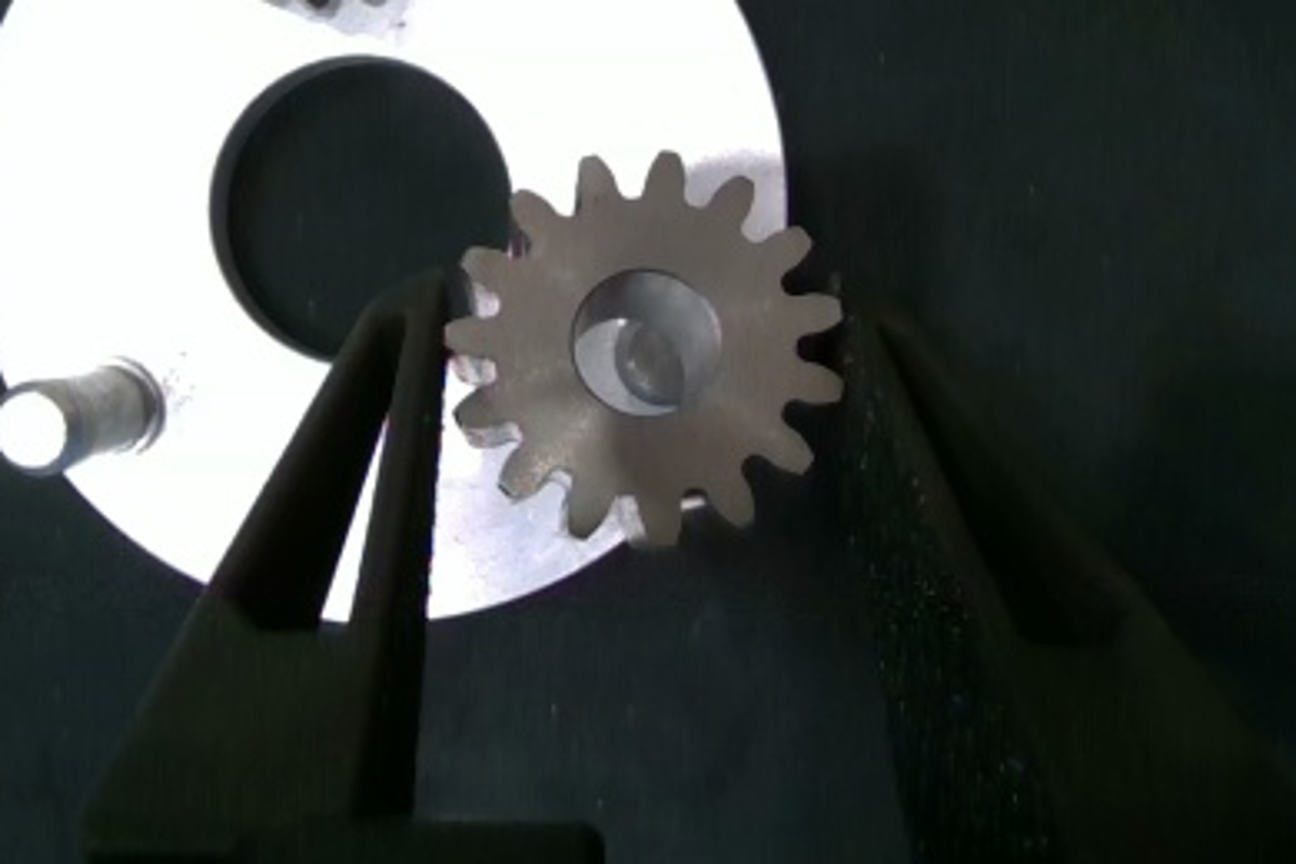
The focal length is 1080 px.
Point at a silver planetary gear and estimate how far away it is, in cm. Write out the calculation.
Pixel: (626, 343)
Endpoints: (643, 191), (643, 536)
Apparent size = 536 - 191 = 345 px
True size: about 3.7 cm
Depth = focal length * true size / apparent size = 1080 * 3.7 / 345 = 11.6 cm
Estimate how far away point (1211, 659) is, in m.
0.18
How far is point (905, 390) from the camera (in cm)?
10.2
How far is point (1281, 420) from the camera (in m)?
0.17
